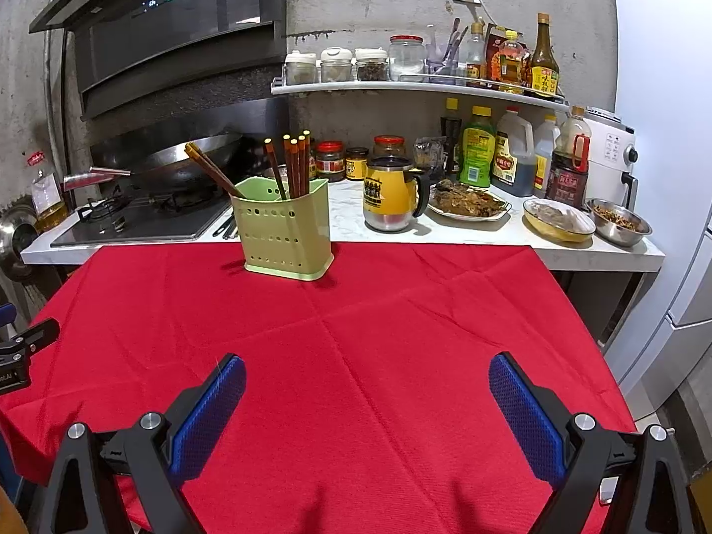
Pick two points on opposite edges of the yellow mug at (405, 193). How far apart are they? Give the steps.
True size ≈ 12.2 cm
Edge pixels: (363, 193), (429, 193)
Size in the image = 429 − 363 = 66 px
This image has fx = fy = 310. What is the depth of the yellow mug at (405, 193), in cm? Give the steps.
Depth = focal length × true size ÷ size in the image = 310 × 12.2 ÷ 66 = 57.3 cm
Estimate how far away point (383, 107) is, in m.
0.80
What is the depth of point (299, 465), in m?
0.23
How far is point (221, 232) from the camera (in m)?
0.61
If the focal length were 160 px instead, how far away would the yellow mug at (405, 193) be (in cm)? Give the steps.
Depth = focal length × true size ÷ size in the image = 160 × 12.2 ÷ 66 = 29.6 cm
